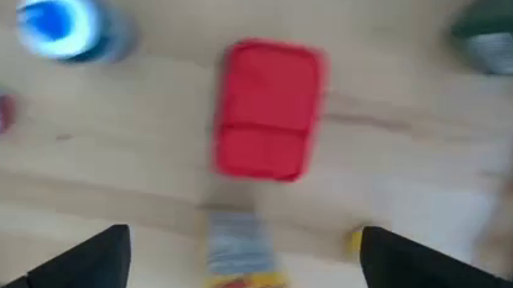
Operator: What's the range from the camera to the red lid at (272, 80)?
Robot: 18.5 centimeters.
Operator: check: width of the red lid at (272, 80) < 11 centimeters? Yes or no?
Robot: Yes.
Operator: What's the as-the-crow-flies distance from the blue bottle at (74, 29) to the red lid at (272, 80)?
Robot: 8.8 centimeters.
